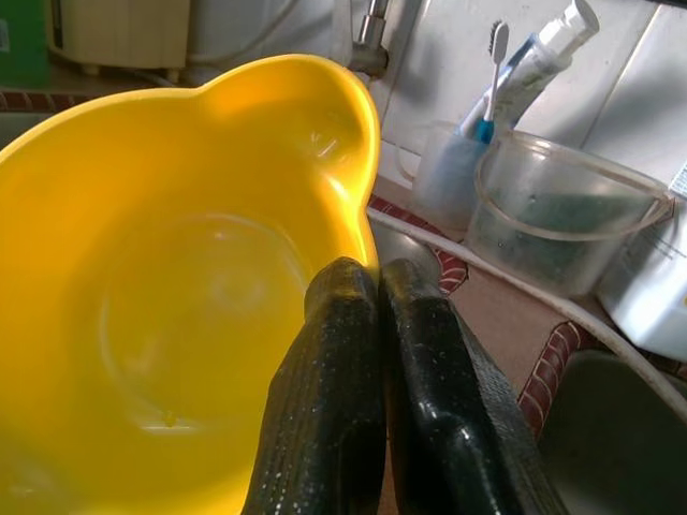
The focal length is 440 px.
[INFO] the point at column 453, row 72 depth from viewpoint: 0.414 meters.
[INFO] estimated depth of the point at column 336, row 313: 0.069 meters.
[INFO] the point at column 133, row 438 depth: 0.134 meters.
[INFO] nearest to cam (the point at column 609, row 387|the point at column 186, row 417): The point at column 186, row 417.
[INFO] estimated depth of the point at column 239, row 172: 0.144 meters.
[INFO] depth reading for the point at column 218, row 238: 0.153 meters.
